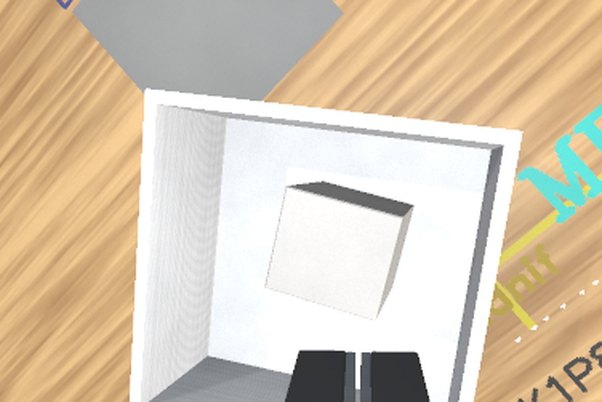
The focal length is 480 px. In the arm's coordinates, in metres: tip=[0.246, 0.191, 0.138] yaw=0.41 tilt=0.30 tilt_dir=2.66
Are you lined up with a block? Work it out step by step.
Block: at (338, 247)
Going straight down, the gripper lands at: (401, 287)
Offset right in the picture ≈ -0.014 m
Offset up in the picture ≈ 0.020 m
Picture right, in the arm's axes = (cos(yaw), sin(yaw)) = (cos(0.41), sin(0.41)) = (0.917, 0.399)
Picture up, in the arm's axes = (-sin(yaw), cos(yaw)) = (-0.399, 0.917)
Move = offset right * picture right + offset up * picture up = -0.014 * (0.917, 0.399) + 0.020 * (-0.399, 0.917) = (-0.021, 0.013) m
New position = tip + move = (0.246, 0.191) + (-0.021, 0.013) = (0.225, 0.204) m
Length of the move = sqrt((-0.021)^2 + 0.013^2) = 0.025 m
Lined up (within 0.02 m)? 0.025 >= 0.02, so no
